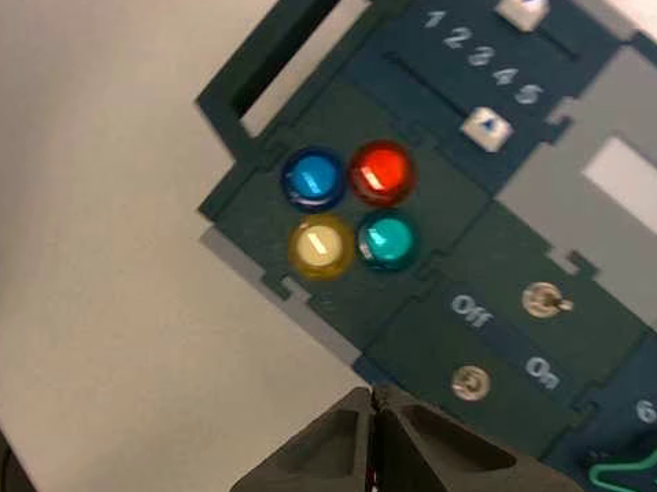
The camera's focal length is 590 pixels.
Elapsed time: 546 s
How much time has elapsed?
546 seconds have elapsed.
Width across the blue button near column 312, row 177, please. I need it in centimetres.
Just about 2.9 cm.
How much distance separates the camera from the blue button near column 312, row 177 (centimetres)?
Around 28.0 cm.
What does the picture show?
A robot gripper is positioned over a dark panel fitted with coloured buttons, sliders and switches on a pale surface.
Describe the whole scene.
A dark control panel made of interlocking pieces lies at an angle on a pale surface, with a cluster of four round coloured buttons. Nearby are numbered sliders and metal switch fittings beside the labels Off and On. Dark gripper fingers reach in from the bottom edge.
